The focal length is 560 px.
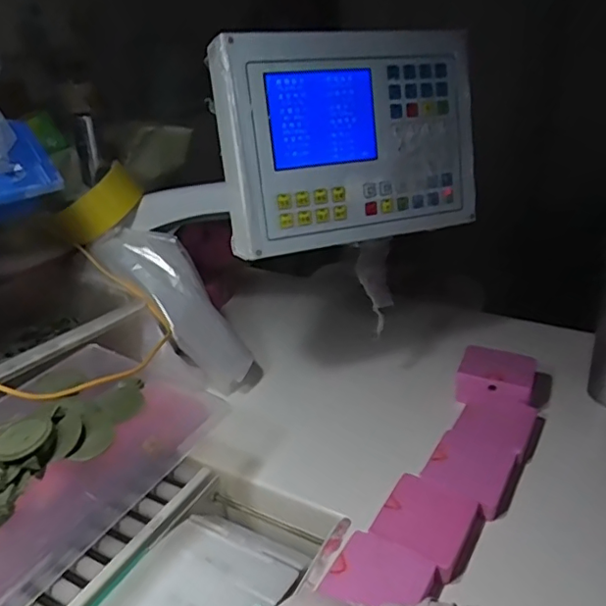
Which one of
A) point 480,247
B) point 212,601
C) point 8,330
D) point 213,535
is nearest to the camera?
point 212,601

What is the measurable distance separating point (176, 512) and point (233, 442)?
10.2cm

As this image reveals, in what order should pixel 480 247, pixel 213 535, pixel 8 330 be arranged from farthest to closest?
1. pixel 480 247
2. pixel 8 330
3. pixel 213 535

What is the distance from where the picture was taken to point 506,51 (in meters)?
0.43

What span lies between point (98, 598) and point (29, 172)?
1.177ft

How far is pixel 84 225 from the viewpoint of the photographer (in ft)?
2.06

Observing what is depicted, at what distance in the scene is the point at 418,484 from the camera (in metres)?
0.50

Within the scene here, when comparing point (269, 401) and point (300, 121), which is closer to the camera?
point (300, 121)

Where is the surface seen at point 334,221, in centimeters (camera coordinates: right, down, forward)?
(3.0, -7.6, 52.4)

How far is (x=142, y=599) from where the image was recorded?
412mm

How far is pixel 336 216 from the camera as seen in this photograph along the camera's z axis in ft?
1.72

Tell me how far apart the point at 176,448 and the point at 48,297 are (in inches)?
9.85

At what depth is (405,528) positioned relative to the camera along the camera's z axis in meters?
0.46

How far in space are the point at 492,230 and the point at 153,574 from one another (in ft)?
1.78

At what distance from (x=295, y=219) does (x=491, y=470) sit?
0.30 meters

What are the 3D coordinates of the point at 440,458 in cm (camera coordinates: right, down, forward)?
(12.9, 14.6, 53.0)

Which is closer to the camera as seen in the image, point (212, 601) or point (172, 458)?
point (212, 601)

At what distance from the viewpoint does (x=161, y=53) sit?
3.796 feet

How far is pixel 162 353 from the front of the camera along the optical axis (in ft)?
2.13

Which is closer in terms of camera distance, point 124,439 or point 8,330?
point 124,439

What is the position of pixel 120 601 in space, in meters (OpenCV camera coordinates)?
(-0.134, 0.218, 0.412)

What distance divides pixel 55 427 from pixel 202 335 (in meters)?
0.23

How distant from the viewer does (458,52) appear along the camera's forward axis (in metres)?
0.54
